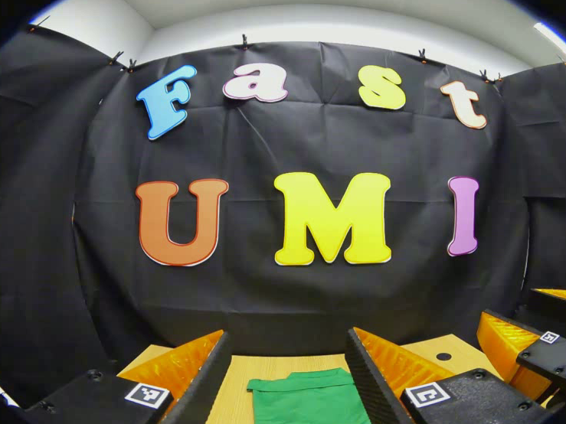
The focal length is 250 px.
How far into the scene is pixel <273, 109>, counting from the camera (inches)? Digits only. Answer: 28.9
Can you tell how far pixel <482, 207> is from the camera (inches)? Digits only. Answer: 25.5
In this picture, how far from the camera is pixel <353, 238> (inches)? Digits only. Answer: 26.5
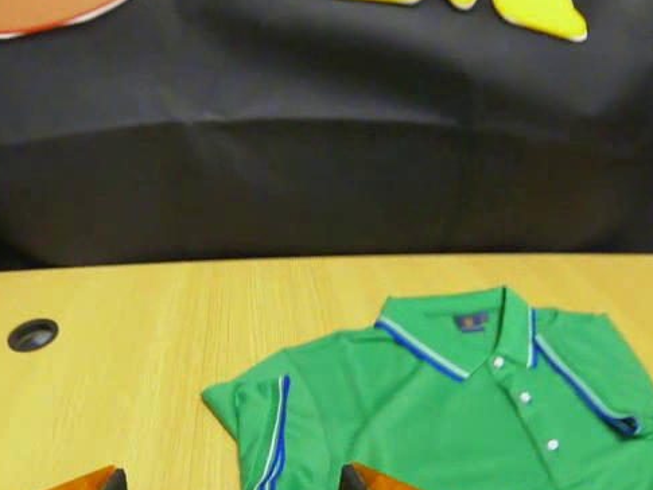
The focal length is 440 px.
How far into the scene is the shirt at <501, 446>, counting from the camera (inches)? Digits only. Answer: 9.5
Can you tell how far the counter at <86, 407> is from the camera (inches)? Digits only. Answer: 10.0
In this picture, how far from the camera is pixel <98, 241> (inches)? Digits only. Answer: 17.4
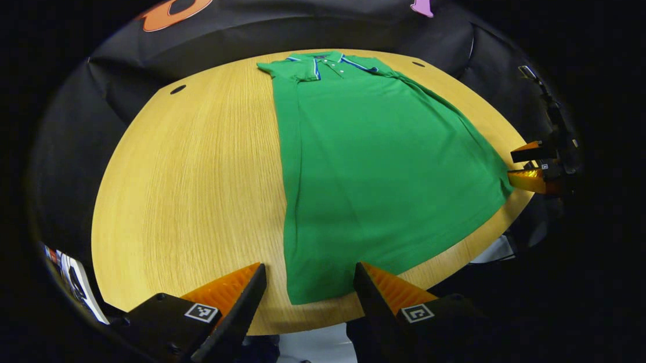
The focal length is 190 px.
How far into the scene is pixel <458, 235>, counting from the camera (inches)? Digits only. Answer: 5.9
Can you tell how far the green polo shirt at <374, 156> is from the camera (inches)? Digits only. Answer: 7.7
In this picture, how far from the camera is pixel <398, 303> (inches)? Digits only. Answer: 2.9
